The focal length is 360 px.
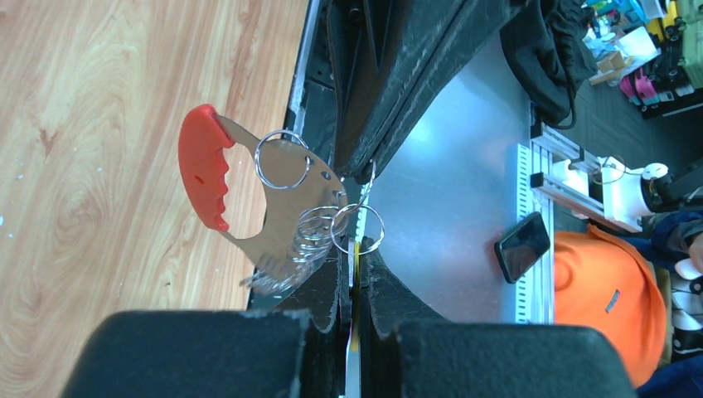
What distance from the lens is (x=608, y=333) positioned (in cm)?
75.4

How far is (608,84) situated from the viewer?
10.088 feet

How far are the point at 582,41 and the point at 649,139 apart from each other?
3.584 m

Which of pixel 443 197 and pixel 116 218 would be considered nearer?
pixel 116 218

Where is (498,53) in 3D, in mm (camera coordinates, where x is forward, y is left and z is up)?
(727, -287, 305)

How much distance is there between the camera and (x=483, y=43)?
12.5 centimetres

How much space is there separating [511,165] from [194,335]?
0.732m

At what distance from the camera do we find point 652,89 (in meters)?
3.042

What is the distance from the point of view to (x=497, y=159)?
66.7 cm

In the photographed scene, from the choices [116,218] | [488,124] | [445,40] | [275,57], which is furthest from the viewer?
[488,124]

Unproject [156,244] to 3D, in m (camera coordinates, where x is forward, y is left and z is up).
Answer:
(0.342, 0.194, -0.040)

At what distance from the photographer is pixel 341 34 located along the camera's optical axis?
5.92 inches

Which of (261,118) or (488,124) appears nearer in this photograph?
(261,118)

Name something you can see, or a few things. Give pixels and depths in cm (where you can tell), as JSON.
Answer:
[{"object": "thin yellow key", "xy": [356, 259], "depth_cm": 11.7}, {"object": "keyring", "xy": [332, 234]}, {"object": "phone", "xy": [523, 245], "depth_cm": 65.1}, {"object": "small split ring", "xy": [358, 230]}]

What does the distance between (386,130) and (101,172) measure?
0.317m

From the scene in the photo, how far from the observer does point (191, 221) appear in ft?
1.190

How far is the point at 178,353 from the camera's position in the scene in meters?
0.032
